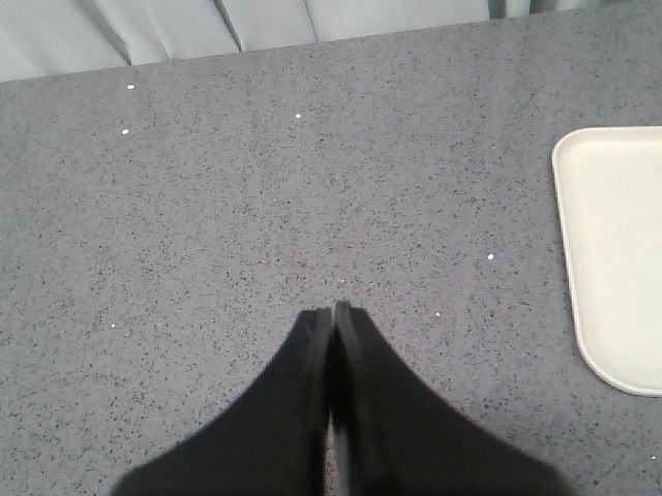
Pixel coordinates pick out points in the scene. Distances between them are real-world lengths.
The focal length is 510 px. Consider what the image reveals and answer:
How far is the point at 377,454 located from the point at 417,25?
566 millimetres

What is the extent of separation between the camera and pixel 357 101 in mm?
510

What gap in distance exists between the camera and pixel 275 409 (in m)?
0.08

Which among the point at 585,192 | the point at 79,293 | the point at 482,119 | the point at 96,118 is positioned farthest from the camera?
the point at 96,118

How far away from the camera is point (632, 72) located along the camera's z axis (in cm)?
46.9

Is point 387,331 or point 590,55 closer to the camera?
point 387,331

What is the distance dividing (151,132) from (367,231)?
269 millimetres

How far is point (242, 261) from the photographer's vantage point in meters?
0.42

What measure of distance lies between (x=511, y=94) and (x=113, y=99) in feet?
1.41

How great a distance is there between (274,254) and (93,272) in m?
0.16

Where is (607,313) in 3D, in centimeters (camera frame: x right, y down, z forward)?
(18.3, 5.9, 34.0)

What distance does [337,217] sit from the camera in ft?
1.40

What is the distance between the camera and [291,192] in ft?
1.48

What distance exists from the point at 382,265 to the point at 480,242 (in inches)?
3.04

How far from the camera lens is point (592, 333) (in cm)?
33.3

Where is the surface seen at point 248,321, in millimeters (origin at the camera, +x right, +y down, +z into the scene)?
(-63, 73, 383)

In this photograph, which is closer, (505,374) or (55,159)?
(505,374)

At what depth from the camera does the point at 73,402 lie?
0.37m

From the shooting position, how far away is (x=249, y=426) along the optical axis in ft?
0.23

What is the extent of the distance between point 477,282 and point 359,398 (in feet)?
1.01

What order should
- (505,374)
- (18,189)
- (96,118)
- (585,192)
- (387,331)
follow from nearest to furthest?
(505,374)
(387,331)
(585,192)
(18,189)
(96,118)

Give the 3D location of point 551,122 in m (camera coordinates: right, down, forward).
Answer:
(0.193, -0.090, 0.449)

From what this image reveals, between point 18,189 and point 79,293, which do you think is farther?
point 18,189
